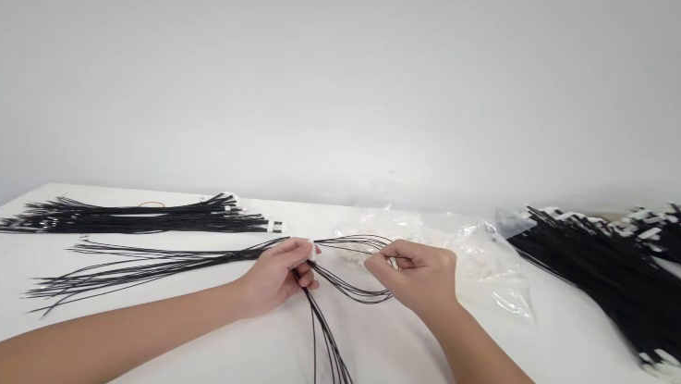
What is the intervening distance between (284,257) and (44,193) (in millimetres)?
490

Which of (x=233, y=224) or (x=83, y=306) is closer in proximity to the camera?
(x=83, y=306)

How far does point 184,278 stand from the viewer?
0.34 meters

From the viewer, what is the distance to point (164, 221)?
429 mm

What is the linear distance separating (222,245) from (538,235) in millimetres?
546

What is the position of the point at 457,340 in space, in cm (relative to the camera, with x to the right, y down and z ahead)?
(10.3, 17.5, 27.5)

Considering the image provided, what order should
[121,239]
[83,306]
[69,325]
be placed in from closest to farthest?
[69,325], [83,306], [121,239]

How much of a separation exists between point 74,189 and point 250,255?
39.8 cm

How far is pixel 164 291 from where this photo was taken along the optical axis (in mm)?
312

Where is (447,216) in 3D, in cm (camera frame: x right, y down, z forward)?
(21.6, 6.8, 64.1)

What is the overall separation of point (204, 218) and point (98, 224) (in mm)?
156

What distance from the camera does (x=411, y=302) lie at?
11.40 inches

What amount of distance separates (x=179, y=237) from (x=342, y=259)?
24.9 cm

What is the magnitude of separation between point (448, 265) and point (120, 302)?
0.35 meters

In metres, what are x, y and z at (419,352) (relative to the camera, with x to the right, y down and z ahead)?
(0.081, 0.224, 0.317)

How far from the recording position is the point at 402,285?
28.7 cm

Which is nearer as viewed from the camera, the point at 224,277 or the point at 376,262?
the point at 376,262

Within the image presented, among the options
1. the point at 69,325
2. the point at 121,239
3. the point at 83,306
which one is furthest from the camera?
the point at 121,239

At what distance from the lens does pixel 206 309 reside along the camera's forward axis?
26.2cm

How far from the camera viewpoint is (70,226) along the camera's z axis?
374 millimetres

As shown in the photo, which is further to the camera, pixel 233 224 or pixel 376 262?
pixel 233 224

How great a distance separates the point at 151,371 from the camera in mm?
228

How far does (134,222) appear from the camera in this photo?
41.5 centimetres
